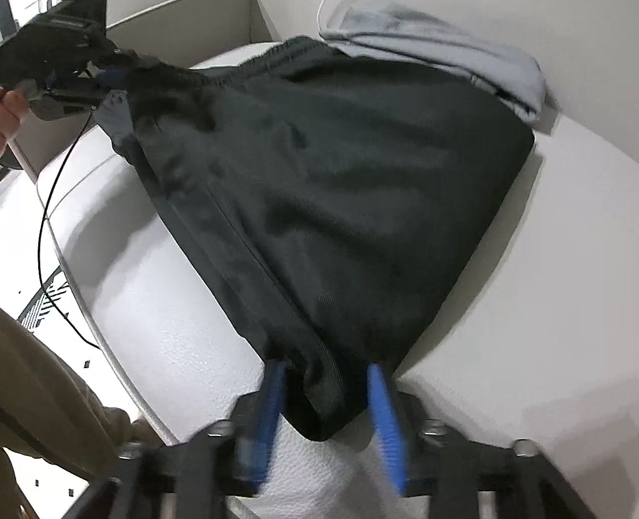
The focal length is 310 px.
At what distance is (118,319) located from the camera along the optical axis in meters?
0.17

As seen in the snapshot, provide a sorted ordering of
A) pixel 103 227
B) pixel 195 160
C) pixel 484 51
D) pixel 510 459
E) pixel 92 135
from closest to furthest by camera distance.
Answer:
pixel 510 459
pixel 195 160
pixel 103 227
pixel 484 51
pixel 92 135

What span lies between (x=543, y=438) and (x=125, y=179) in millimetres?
401

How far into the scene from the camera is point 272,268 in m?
0.14

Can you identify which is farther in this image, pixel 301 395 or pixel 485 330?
pixel 485 330

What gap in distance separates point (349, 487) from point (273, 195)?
14.4cm

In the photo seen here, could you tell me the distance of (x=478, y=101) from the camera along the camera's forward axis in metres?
0.19

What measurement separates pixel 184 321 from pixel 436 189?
0.525ft

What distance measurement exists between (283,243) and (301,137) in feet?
0.28

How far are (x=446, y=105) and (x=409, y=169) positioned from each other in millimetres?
78

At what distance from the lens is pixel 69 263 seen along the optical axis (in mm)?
206

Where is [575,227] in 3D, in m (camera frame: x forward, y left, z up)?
(0.189, -0.211, 0.033)

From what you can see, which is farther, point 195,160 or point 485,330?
point 195,160

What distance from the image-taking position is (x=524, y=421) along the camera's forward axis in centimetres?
11.4

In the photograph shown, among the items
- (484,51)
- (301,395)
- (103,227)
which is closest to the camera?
(301,395)

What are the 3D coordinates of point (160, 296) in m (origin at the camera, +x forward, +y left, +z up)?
(0.176, 0.100, -0.022)

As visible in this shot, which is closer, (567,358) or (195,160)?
(567,358)

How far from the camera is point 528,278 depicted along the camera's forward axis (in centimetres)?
16.3

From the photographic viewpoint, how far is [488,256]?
0.17 meters

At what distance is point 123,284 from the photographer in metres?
0.18

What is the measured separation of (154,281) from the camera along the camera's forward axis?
18.4 centimetres

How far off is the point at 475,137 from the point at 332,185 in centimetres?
10.9

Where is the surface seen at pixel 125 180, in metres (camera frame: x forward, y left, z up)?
(0.270, 0.201, 0.088)
